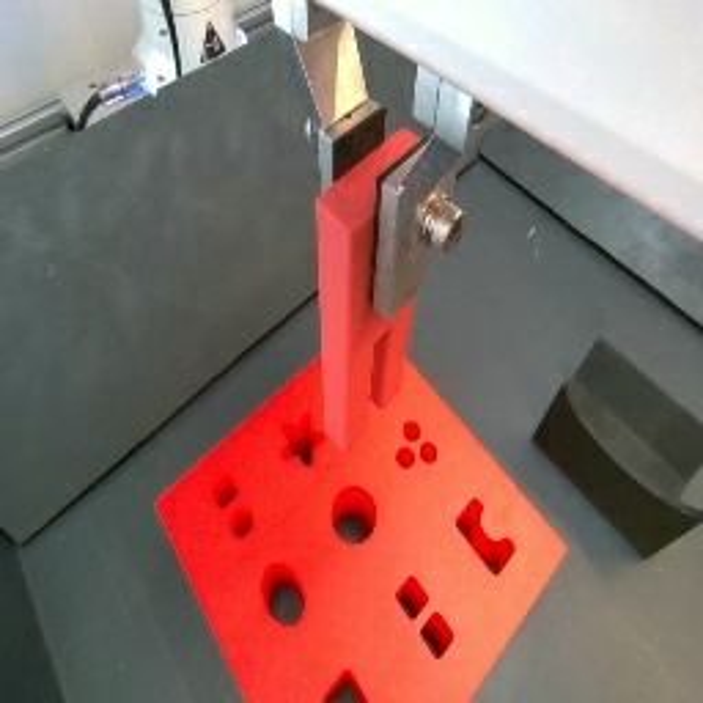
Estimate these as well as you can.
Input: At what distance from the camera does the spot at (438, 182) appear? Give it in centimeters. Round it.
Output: Approx. 11 centimeters.
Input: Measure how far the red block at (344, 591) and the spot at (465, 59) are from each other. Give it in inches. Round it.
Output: Approx. 11 inches.
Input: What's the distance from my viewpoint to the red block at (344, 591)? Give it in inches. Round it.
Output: Approx. 12 inches.
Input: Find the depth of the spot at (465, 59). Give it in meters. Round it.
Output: Approx. 0.07 meters.
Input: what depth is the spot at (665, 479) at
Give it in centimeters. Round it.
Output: Approx. 39 centimeters.
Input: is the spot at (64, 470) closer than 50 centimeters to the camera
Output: Yes.
